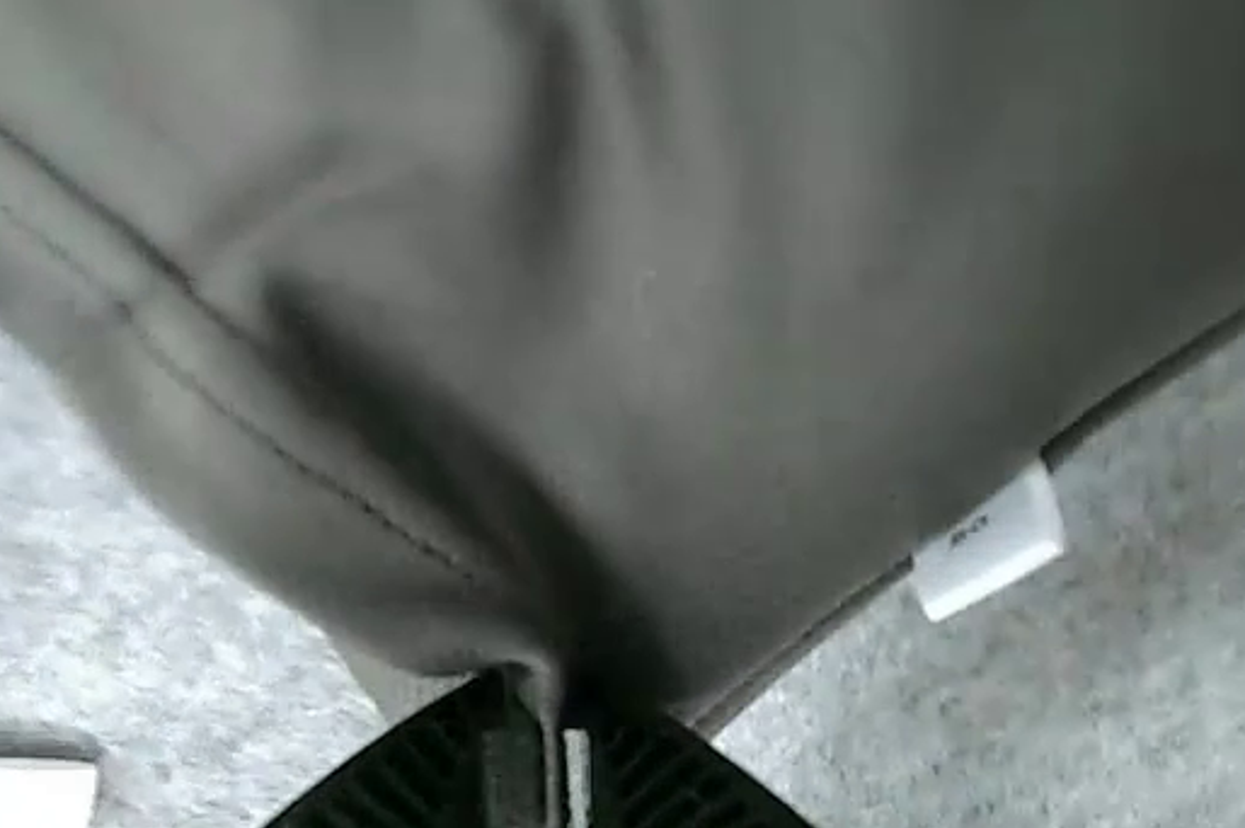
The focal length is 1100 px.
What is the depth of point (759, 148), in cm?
14.4
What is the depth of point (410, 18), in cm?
12.7
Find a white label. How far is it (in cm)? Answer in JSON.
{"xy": [987, 541], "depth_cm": 17.8}
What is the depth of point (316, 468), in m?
0.15
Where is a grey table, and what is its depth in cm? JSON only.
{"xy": [61, 606], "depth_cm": 17.2}
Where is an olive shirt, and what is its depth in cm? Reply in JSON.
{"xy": [618, 267], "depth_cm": 15.1}
